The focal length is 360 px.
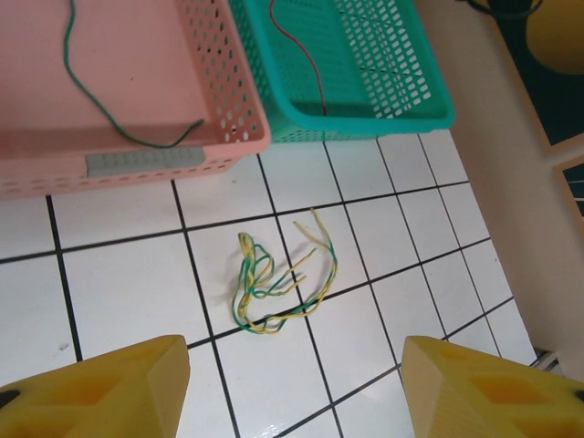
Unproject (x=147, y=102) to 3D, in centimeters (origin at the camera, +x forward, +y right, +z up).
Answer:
(34.4, -13.7, 11.4)

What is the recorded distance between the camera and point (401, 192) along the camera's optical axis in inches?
19.99

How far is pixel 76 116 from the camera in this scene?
306 millimetres

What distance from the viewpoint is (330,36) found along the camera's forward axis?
51.9cm

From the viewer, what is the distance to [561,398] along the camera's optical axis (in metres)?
0.062

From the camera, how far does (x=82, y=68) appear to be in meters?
0.321

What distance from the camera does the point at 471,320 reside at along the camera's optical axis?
1.659 ft

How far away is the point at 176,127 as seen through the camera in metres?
0.353

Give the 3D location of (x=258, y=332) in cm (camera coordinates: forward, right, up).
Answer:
(33.7, -2.9, -10.4)

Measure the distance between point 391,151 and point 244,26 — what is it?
280 millimetres

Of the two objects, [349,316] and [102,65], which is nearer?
[102,65]

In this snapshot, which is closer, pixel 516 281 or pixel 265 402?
pixel 265 402

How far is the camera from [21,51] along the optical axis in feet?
0.979

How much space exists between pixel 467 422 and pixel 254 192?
0.333 meters

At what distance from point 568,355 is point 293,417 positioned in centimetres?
51.0

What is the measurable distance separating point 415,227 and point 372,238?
87 millimetres
